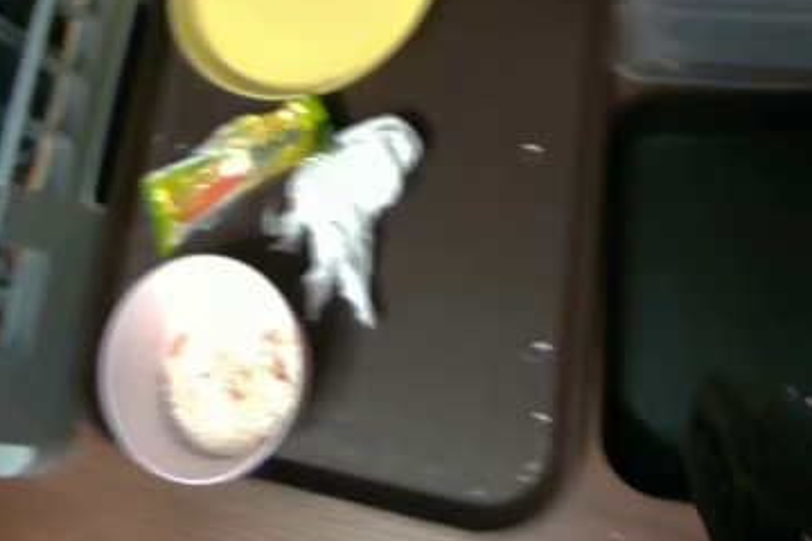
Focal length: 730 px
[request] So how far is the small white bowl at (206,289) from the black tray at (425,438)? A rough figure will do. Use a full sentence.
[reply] Measured in 3D, the distance from the small white bowl at (206,289) to the black tray at (425,438) is 15 cm.
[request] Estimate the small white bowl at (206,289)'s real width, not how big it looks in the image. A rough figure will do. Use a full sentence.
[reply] Edge to edge, the small white bowl at (206,289) spans 12 cm.
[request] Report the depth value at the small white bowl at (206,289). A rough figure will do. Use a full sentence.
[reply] Seen from the camera, the small white bowl at (206,289) lies at a depth of 43 cm.
